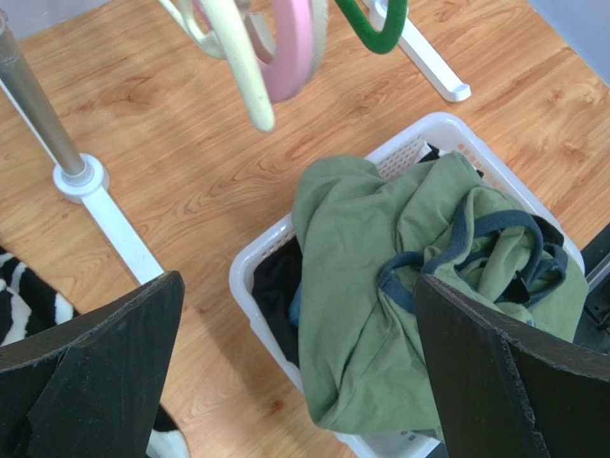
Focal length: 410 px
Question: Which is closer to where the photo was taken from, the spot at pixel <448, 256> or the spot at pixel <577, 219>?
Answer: the spot at pixel <448, 256>

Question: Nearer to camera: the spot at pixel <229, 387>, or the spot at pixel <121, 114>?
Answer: Looks like the spot at pixel <229, 387>.

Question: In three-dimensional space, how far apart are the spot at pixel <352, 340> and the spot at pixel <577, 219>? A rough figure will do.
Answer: ~47 centimetres

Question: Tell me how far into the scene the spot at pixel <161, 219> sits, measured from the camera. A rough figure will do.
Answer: The camera is 52 centimetres from the spot at pixel <161, 219>.

